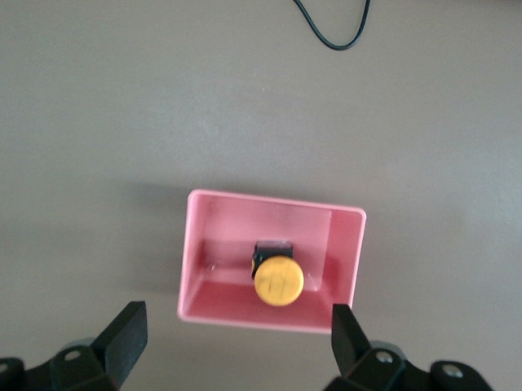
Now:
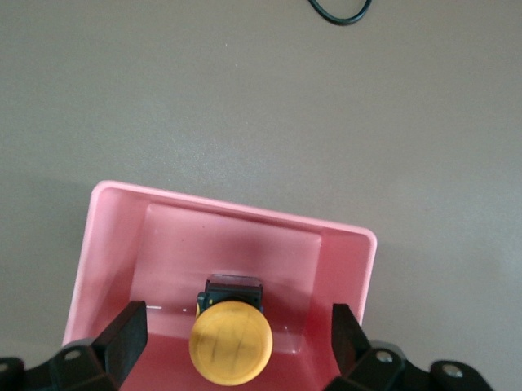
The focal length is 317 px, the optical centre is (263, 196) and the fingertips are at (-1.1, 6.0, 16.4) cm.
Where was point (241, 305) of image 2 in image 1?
[283, 259]
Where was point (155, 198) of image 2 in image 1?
[220, 195]
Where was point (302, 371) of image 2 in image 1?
[322, 300]
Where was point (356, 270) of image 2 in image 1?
[354, 234]
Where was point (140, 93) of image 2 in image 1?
[195, 115]
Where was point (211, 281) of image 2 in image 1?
[258, 246]
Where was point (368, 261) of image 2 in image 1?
[361, 229]
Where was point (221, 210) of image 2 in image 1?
[262, 200]
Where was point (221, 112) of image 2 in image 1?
[254, 125]
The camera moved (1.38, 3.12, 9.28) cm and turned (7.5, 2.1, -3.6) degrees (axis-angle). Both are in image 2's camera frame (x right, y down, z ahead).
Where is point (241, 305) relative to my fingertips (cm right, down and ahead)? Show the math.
Same point in image 1: (283, 259)
Lens distortion: small, but the shift is too small to rely on once the turn is undone
Depth by eye: about 15.1 cm
Right of the camera = (x - centre x) * depth / focal length = (241 - 263) * 15.1 / 317 = -1.0 cm
Down from the camera = (y - centre y) * depth / focal length = (305 - 196) * 15.1 / 317 = 5.2 cm
From the fingertips = (right, down, depth) - fingertips = (-1.0, 5.2, 15.1) - (-1.1, 6.0, 16.4) = (0.1, -0.8, -1.3) cm
Between the fingers? yes
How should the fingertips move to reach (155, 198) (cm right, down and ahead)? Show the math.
Same point in image 1: (220, 195)
Lens distortion: small
With the camera's turn undone = (220, 195) rotated by (-7.5, -2.1, 3.6) degrees = (207, 234)
Shift in x = 207 - 155 = 52 px
Pixels from centre = 207 - 263 = -56 px
Depth = (focal length * move right - pixels from centre * move ahead) / shift = (317 * 1.38 - (-56) * 9.28) / 52 = (437.46 - (-519.68)) / 52 = 957.14 / 52 = 18.4 cm
Right of the camera = (x - centre x) * depth / focal length = (155 - 263) * 18.4 / 317 = -6.3 cm
Down from the camera = (y - centre y) * depth / focal length = (198 - 196) * 18.4 / 317 = 0.1 cm
From the fingertips = (right, down, depth) - fingertips = (-6.3, 0.1, 18.4) - (-1.1, 6.0, 16.4) = (-5.2, -5.9, 2.0) cm
Between the fingers? no
